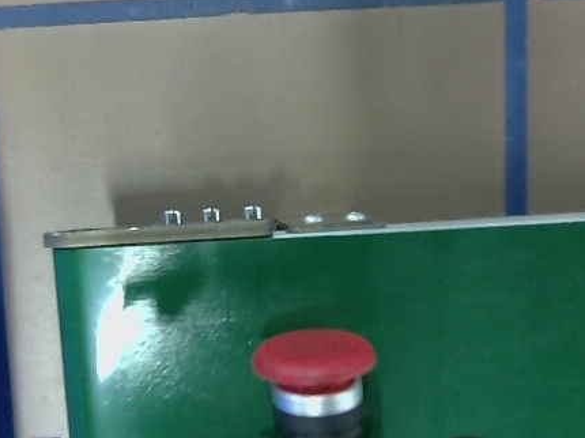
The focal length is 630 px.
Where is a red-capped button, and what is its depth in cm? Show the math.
Position in the image: (313, 361)
Edges: (252, 361), (376, 361)
Apparent size = 376 - 252 = 124 px
Real size ~ 4.2 cm
Depth = focal length * real size / apparent size = 630 * 4.2 / 124 = 21.3 cm
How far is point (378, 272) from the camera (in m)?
0.22
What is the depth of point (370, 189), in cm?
28.4
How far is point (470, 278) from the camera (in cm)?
21.7
